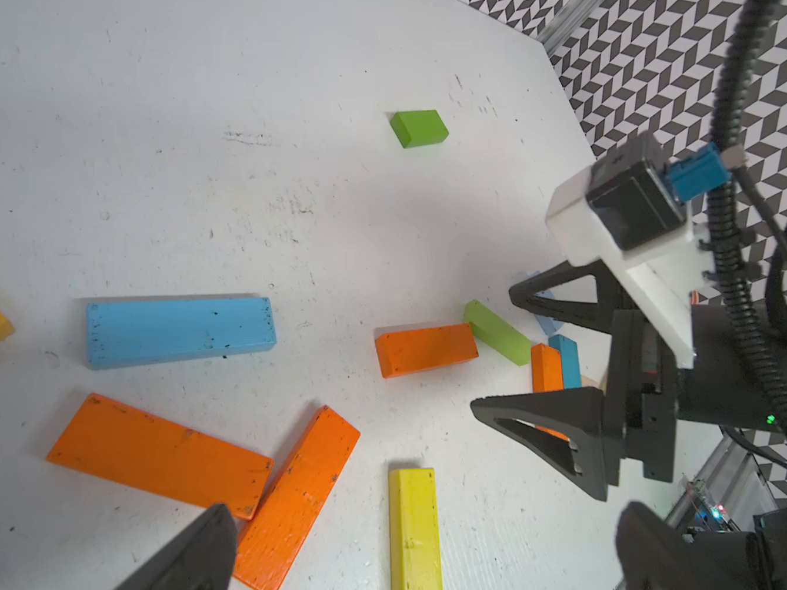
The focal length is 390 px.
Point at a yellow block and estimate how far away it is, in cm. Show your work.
Pixel: (416, 550)
Edges: (391, 545), (438, 542)
Size in pixels = √((438 - 391)² + (545 - 542)²) = 47 px
Real size ≈ 3.0 cm
Depth = focal length · real size / size in pixels = 390 · 3.0 / 47 = 24.9 cm
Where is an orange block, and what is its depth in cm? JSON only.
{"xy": [118, 443], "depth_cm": 18.2}
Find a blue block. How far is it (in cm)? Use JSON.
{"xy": [137, 332], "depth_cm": 20.1}
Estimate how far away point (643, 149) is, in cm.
15.4
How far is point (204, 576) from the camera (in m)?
0.077
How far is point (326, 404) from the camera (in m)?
0.244
